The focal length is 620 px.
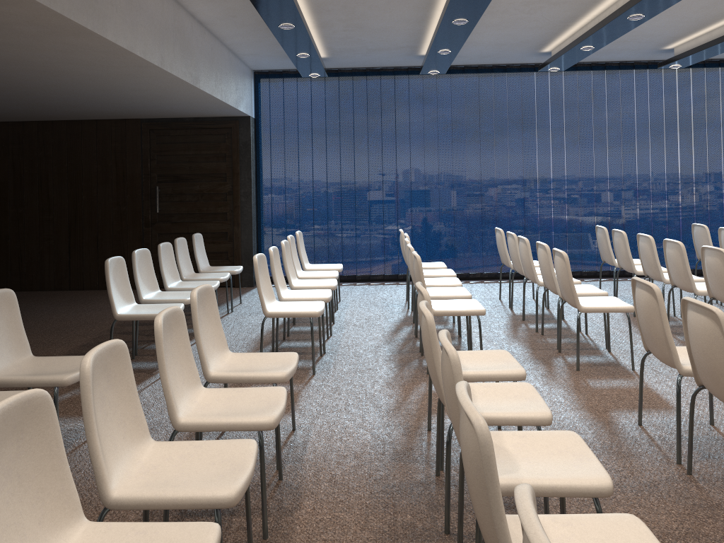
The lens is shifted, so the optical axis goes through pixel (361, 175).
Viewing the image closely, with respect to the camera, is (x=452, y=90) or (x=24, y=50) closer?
(x=24, y=50)

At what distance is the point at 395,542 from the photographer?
250 cm

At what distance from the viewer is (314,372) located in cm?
474

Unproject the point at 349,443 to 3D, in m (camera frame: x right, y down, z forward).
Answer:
(-0.07, 1.50, 3.47)

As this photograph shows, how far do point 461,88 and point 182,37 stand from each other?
179 inches

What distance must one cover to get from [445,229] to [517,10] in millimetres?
3773

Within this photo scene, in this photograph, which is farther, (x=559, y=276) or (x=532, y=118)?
(x=532, y=118)

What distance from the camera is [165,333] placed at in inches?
110

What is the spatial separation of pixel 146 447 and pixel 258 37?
5.47 metres

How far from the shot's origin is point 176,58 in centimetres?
561

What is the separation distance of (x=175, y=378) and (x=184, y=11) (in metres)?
4.02

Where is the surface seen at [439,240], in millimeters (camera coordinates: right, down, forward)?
(1135, 952, 9083)

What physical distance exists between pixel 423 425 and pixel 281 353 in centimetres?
96

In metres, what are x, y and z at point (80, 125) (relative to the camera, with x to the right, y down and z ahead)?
(-4.06, -0.73, 8.95)

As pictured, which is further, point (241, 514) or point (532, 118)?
point (532, 118)

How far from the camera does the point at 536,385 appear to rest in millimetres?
4379

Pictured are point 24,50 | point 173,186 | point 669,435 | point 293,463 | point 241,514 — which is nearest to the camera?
point 241,514

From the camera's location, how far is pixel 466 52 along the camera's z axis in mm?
8172

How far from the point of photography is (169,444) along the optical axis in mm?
2366

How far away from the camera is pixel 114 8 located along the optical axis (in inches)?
168

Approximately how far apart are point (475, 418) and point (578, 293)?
13.8 feet

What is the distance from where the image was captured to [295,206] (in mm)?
9116

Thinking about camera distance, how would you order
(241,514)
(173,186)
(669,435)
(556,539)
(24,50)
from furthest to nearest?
(173,186), (24,50), (669,435), (241,514), (556,539)
